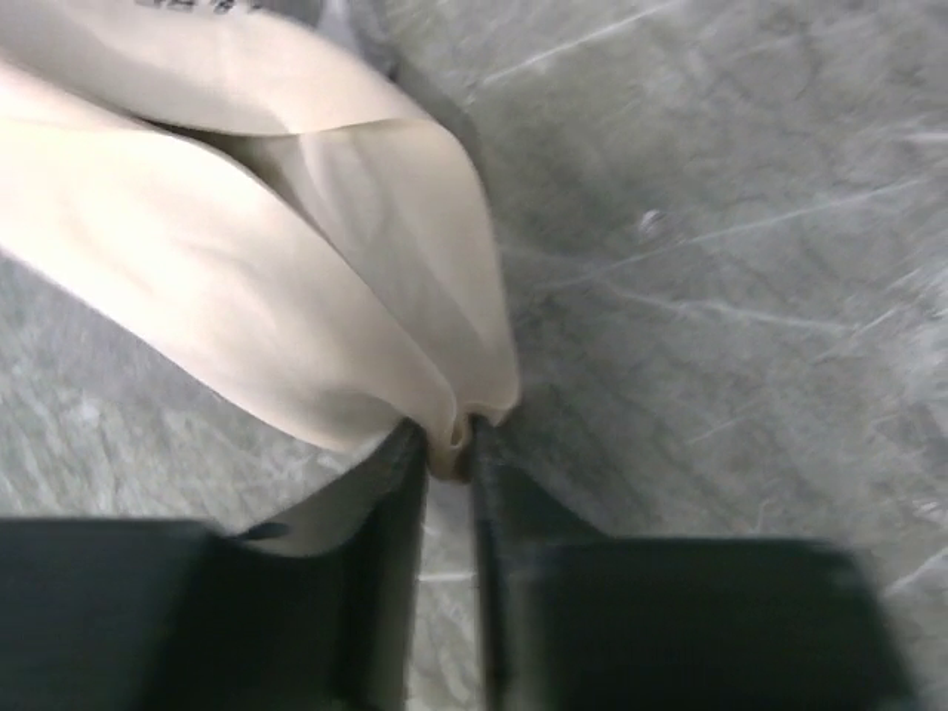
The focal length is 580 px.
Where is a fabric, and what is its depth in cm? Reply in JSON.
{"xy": [285, 233], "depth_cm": 12.4}
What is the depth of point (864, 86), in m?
0.110
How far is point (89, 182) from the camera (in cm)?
12.5
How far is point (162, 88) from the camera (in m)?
0.131
